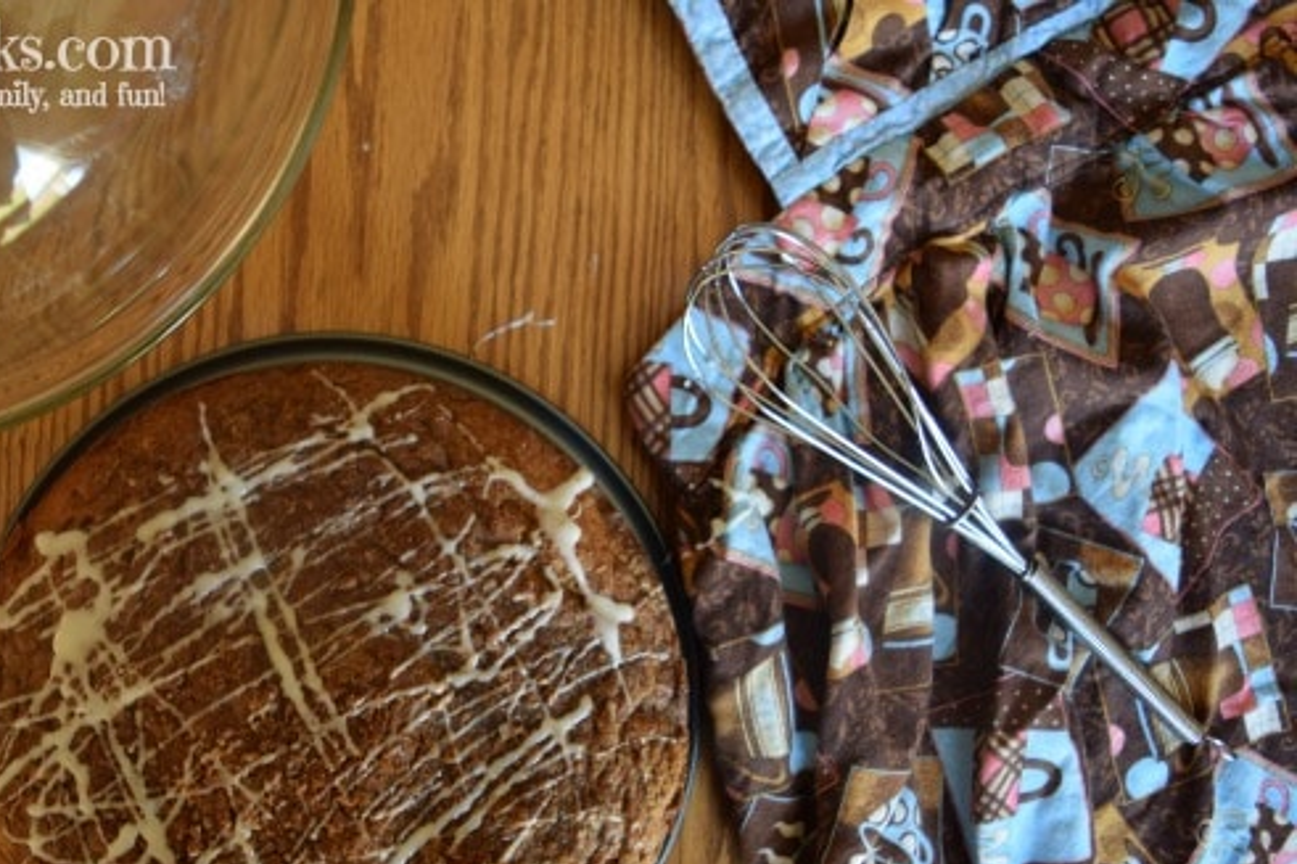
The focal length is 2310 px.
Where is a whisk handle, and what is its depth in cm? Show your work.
Location: (1116, 656)
Edges: (1028, 566), (1216, 746)
Span in pixels = √((1216 - 1028)² + (746 - 566)²) = 260 px
True span ≈ 8.8 cm
Distance from the camera = focal length × true span / span in pixels = 2310 × 8.8 / 260 = 78.2 cm
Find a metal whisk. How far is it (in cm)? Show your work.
Location: (854, 384)
Edges: (711, 257), (1219, 754)
Span in pixels = √((1219 - 711)² + (754 - 257)²) = 711 px
True span ≈ 24.4 cm
Distance from the camera = focal length × true span / span in pixels = 2310 × 24.4 / 711 = 79.3 cm
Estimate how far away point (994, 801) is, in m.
0.789
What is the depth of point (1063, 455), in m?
0.804
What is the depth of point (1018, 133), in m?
0.791
